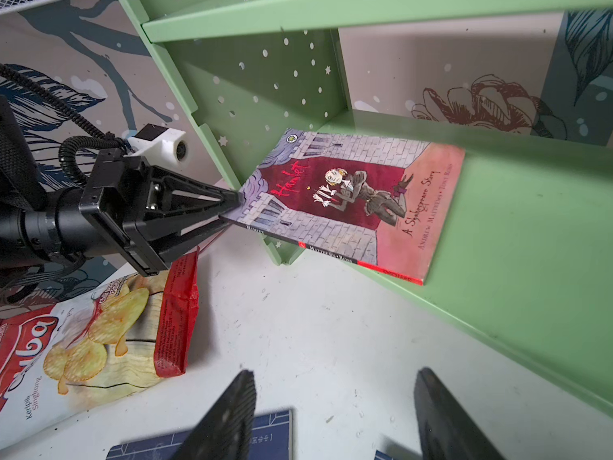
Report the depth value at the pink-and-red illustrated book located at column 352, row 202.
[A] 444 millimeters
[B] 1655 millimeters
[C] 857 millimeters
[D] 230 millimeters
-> D
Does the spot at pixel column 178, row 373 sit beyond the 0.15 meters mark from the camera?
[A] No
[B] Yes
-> B
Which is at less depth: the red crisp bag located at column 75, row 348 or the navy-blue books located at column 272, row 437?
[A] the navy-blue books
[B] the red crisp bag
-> A
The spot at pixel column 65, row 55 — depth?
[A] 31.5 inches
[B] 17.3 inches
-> B
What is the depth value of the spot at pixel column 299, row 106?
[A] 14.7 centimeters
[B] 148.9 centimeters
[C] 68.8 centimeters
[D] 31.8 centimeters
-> D
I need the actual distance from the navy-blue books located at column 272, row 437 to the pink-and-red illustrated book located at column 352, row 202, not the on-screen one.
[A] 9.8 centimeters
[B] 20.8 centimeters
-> B
